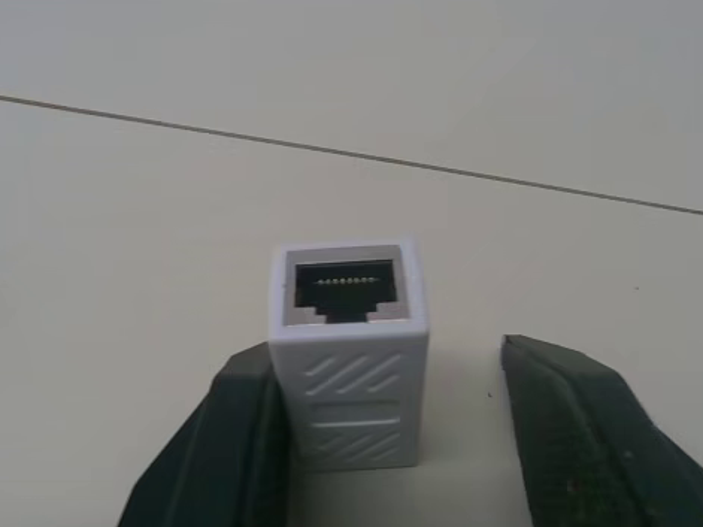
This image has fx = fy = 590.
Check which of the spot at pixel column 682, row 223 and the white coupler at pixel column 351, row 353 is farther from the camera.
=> the spot at pixel column 682, row 223
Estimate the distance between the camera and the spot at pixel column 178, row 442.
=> approximately 6.9 centimetres
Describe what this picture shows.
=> A small white network cable coupler with an open socket on top stands between two dark gripper fingers on a pale surface crossed by a thin dark line.
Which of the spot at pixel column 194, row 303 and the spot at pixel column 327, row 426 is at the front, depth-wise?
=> the spot at pixel column 327, row 426
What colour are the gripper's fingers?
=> Black
